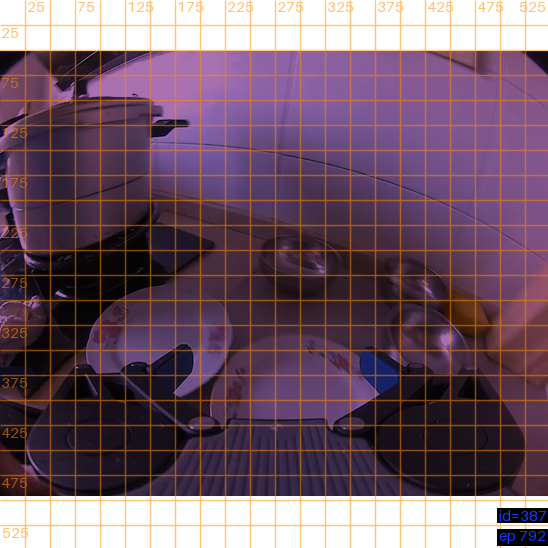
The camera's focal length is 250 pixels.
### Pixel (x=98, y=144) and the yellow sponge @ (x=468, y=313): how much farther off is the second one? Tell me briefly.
Something like 102 millimeters.

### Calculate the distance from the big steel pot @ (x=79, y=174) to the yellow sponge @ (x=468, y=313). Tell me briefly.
Approximately 555 millimeters.

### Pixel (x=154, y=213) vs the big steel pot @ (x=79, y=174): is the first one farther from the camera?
Yes

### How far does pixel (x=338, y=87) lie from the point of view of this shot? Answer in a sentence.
Pixel (x=338, y=87) sits about 288 millimeters away.

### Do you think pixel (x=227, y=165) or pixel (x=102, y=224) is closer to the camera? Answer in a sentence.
Pixel (x=102, y=224) is closer.

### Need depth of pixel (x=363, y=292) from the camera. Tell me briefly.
Estimated at 379 millimeters.

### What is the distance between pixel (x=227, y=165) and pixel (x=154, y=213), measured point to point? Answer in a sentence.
They're about 185 millimeters apart.

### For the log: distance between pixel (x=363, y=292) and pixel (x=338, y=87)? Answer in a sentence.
The distance is about 331 millimeters.

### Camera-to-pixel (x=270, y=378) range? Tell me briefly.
About 246 millimeters.

